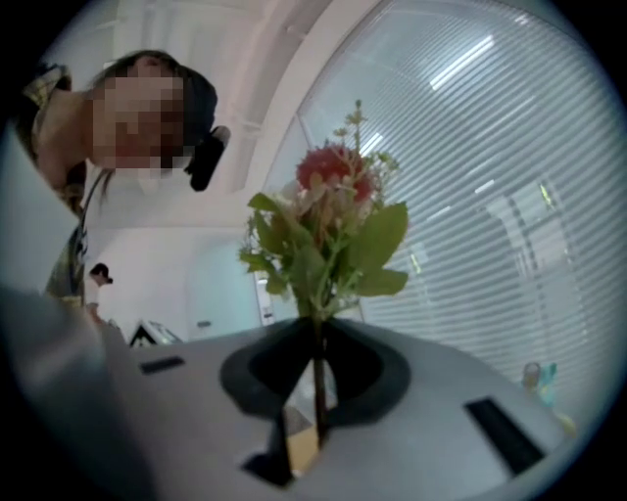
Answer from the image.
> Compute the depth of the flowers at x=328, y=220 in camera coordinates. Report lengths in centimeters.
10.0 cm.
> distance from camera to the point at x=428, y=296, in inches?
12.3 in.
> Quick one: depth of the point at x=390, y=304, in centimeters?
40.3 cm.
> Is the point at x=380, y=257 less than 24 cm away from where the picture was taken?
Yes.
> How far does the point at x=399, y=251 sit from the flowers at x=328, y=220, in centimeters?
36.6 cm.
